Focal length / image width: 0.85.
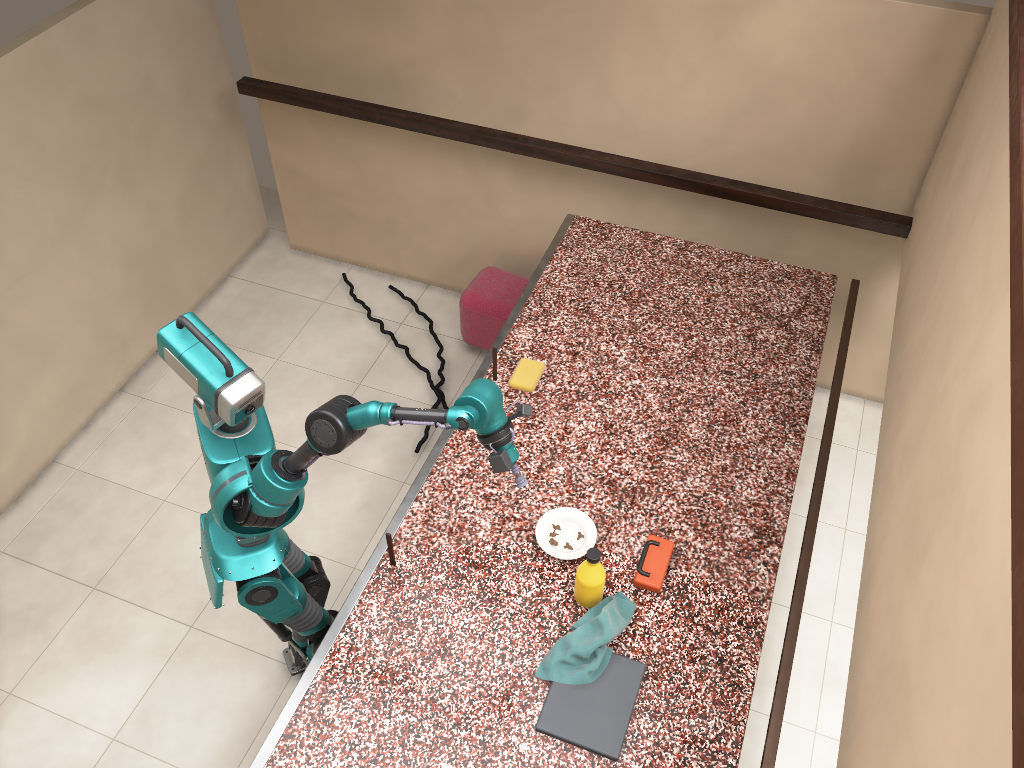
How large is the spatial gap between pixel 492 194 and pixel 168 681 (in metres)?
2.18

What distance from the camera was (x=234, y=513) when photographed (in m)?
1.79

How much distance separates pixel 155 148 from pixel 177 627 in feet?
6.10

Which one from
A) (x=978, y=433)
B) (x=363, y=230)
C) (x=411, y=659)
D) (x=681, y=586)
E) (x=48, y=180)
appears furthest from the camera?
(x=363, y=230)

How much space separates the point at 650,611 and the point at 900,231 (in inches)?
66.93

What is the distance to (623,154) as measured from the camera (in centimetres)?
328.7

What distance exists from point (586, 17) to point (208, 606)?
7.796ft

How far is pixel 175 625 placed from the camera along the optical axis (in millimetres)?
2949

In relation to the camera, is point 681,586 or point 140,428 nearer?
point 681,586

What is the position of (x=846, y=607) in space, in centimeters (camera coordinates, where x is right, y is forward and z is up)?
(114.5, 301.0, -76.5)

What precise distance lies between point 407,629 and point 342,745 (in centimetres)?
28.2

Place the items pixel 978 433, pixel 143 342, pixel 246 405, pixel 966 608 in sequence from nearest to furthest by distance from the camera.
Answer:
pixel 966 608, pixel 978 433, pixel 246 405, pixel 143 342

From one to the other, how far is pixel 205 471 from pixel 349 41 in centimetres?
174.6

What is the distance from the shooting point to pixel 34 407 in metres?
3.26

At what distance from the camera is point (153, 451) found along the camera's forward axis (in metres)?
3.46

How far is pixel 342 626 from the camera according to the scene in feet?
6.49

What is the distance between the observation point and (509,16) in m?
3.07

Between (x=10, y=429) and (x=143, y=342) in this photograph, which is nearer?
(x=10, y=429)

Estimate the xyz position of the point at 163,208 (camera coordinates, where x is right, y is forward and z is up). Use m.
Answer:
(-1.441, 3.636, 0.725)

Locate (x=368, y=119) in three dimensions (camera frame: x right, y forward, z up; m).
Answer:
(-0.560, 3.432, 1.032)

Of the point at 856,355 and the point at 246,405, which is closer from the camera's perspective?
the point at 246,405

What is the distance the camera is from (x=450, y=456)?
231.7cm

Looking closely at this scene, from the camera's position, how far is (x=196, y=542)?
317.2cm
